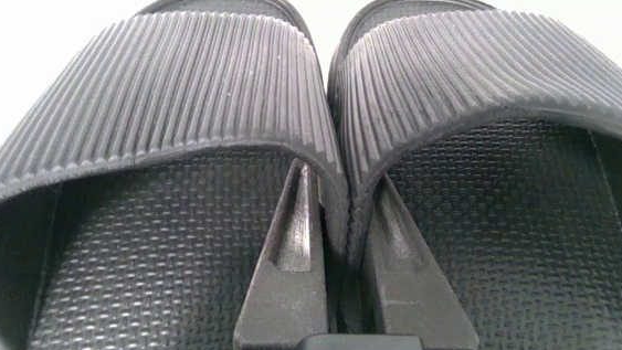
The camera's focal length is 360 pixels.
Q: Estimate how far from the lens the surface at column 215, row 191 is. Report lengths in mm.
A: 168
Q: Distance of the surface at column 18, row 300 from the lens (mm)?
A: 131
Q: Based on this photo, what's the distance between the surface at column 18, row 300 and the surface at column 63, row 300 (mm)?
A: 14
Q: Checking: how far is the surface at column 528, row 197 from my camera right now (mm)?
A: 172
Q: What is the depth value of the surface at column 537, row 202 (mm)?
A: 171
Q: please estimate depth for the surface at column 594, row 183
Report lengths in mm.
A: 169
